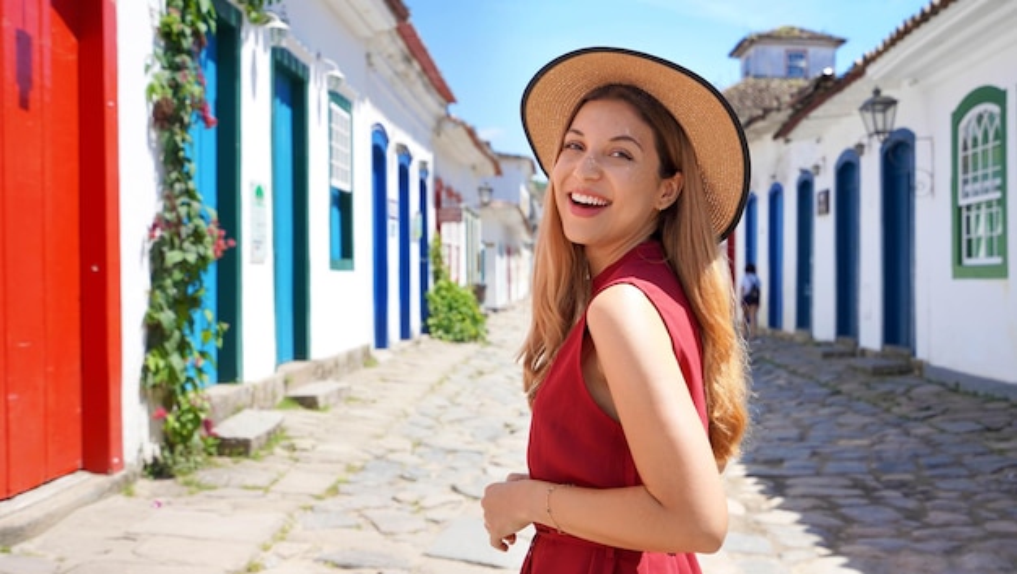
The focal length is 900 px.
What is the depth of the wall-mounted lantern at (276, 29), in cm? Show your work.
Edge pixels: (276, 13), (276, 46)
True size ≈ 27.4 cm
Size in pixels = 46 - 13 = 33 px
Depth = focal length * true size / size in pixels = 900 * 27.4 / 33 = 747.3 cm
